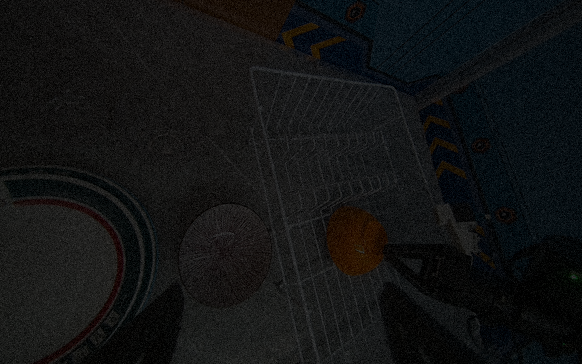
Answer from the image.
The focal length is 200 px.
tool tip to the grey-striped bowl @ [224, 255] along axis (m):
0.157
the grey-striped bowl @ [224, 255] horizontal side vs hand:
left
